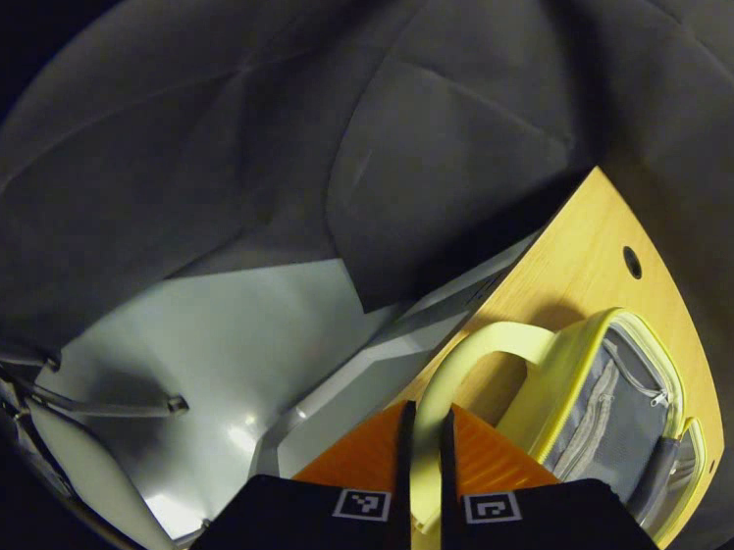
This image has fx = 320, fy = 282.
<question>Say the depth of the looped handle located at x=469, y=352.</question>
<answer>6.0 inches.</answer>
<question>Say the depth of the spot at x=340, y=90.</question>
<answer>15.0 inches.</answer>
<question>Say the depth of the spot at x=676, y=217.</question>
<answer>12.4 inches.</answer>
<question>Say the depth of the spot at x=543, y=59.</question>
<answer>11.4 inches.</answer>
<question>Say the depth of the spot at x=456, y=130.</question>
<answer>17.4 inches.</answer>
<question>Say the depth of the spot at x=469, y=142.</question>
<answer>18.0 inches.</answer>
